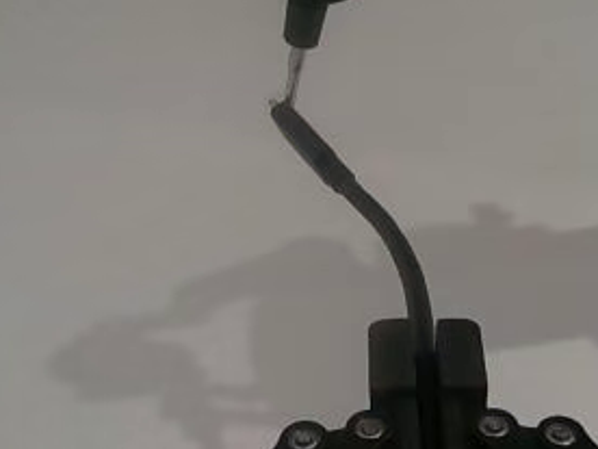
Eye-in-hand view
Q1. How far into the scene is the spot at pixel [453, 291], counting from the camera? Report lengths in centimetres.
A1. roughly 34.2 centimeters

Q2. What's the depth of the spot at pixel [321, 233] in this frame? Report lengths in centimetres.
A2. roughly 38.3 centimeters

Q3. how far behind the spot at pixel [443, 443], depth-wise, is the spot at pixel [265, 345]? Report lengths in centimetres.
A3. roughly 18.8 centimeters

